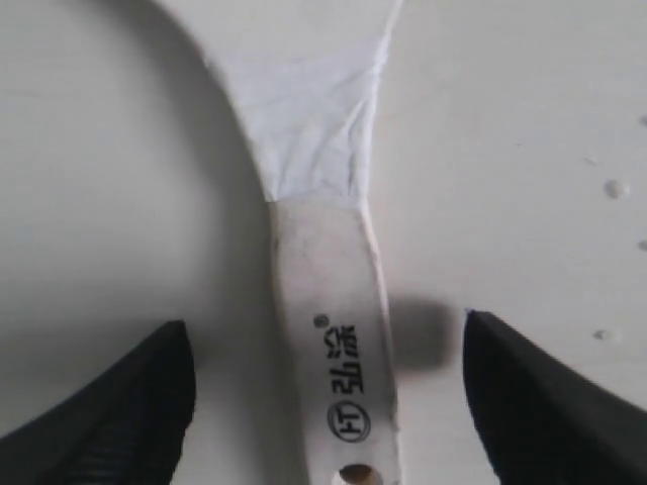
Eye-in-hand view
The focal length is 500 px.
<question>Quick one: depth of the spot at (355, 72)? Use millimetres.</question>
<answer>96</answer>
<question>How far apart, point to point, are the spot at (109, 363) and the spot at (355, 72)? Use millimetres.</question>
<answer>94</answer>
<question>hey which is further back, the spot at (618, 347) or the spot at (527, 54)</question>
<answer>spot at (618, 347)</answer>
<question>I want to know how far the spot at (159, 256) is from the camera. Use millimetres.</question>
<answer>118</answer>
